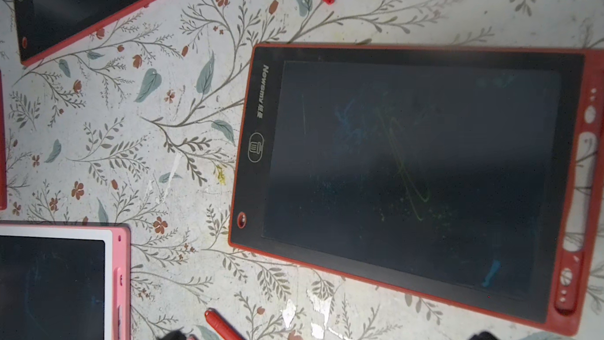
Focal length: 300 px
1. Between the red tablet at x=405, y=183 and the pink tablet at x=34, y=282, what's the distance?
~36 centimeters
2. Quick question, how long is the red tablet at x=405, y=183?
~22 centimeters
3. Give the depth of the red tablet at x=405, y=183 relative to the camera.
~19 centimeters
